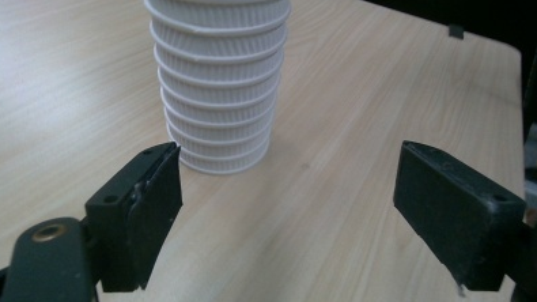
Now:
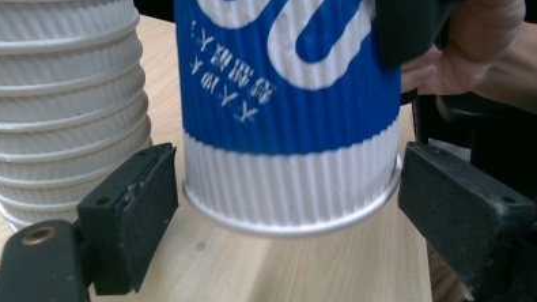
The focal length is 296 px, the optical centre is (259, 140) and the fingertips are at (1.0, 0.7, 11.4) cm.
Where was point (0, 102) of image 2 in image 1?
[204, 9]
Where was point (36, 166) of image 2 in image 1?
[212, 68]
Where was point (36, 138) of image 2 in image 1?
[218, 42]
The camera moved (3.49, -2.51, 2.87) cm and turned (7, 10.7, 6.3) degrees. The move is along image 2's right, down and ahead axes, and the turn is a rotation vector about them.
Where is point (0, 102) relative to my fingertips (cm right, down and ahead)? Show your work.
In image 1: (204, 9)
Lens distortion: small
Corrected for the turn = (204, 9) rotated by (-7, -10.7, -6.3) degrees = (135, 54)
Parallax in x = 135 - 0 = 135 px
Pixels from centre = 135 - 259 = -124 px
Depth = (focal length * move right - pixels from centre * move ahead) / parallax = (296 * 3.49 - (-124) * 2.87) / 135 = (1033.04 - (-355.88)) / 135 = 1388.92 / 135 = 10.3 cm
Right of the camera = (x - centre x) * depth / focal length = (0 - 259) * 10.3 / 296 = -9.0 cm
Down from the camera = (y - centre y) * depth / focal length = (102 - 140) * 10.3 / 296 = -1.3 cm
From the fingertips = (right, down, depth) - fingertips = (-9.0, -1.3, 10.3) - (1.0, 0.7, 11.4) = (-10.0, -2.0, -1.1) cm
Between the fingers? no
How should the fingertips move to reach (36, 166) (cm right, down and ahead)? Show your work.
In image 1: (212, 68)
Lens distortion: small
Corrected for the turn = (212, 68) rotated by (-7, -10.7, -6.3) degrees = (149, 112)
Parallax in x = 149 - 36 = 113 px
Pixels from centre = 149 - 259 = -110 px
Depth = (focal length * move right - pixels from centre * move ahead) / parallax = (296 * 3.49 - (-110) * 2.87) / 113 = (1033.04 - (-315.7)) / 113 = 1348.74 / 113 = 11.9 cm
Right of the camera = (x - centre x) * depth / focal length = (36 - 259) * 11.9 / 296 = -9.0 cm
Down from the camera = (y - centre y) * depth / focal length = (166 - 140) * 11.9 / 296 = 1.0 cm
From the fingertips = (right, down, depth) - fingertips = (-9.0, 1.0, 11.9) - (1.0, 0.7, 11.4) = (-10.0, 0.3, 0.5) cm
Between the fingers? no
